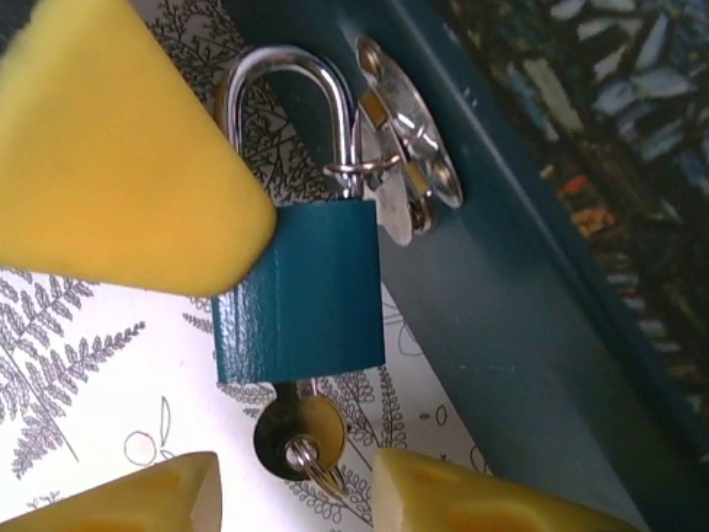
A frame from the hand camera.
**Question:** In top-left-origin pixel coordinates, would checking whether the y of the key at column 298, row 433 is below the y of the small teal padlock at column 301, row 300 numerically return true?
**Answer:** No.

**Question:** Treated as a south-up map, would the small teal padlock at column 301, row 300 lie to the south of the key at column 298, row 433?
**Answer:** Yes.

